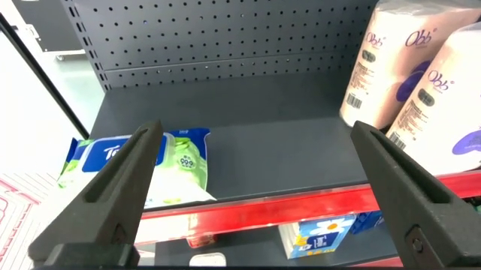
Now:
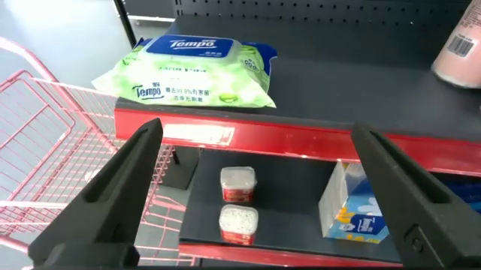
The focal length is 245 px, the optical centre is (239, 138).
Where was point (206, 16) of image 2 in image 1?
[135, 86]
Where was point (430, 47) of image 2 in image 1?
[336, 90]
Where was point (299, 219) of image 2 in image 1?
[264, 247]
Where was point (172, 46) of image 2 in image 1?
[108, 158]
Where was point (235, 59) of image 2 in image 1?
[171, 161]
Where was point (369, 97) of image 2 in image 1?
[295, 154]
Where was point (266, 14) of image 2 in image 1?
[194, 76]
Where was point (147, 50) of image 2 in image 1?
[83, 169]
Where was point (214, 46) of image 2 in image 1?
hidden
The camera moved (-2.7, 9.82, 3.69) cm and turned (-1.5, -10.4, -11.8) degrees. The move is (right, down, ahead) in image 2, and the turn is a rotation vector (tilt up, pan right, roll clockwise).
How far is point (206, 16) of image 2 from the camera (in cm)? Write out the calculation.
Same point in image 1: (135, 86)
Lens distortion: small
Without the rotation = (135, 86) rotated by (1.5, 10.4, 11.8) degrees = (196, 67)
Parallax in y = 67 - 16 = 51 px
Pixels from centre = 67 - 138 = -71 px
Depth = (focal length * move down - pixels from centre * move ahead) / parallax = (245 * 9.82 - (-71) * 3.69) / 51 = (2405.9 - (-261.99)) / 51 = 2667.89 / 51 = 52.3 cm
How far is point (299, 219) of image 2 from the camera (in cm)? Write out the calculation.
Same point in image 1: (264, 247)
Lens distortion: small
Without the rotation = (264, 247) rotated by (1.5, 10.4, 11.8) degrees = (286, 250)
Parallax in y = 250 - 219 = 31 px
Pixels from centre = 250 - 138 = 112 px
Depth = (focal length * move down - pixels from centre * move ahead) / parallax = (245 * 9.82 - 112 * 3.69) / 31 = (2405.9 - 413.28) / 31 = 1992.62 / 31 = 64.3 cm
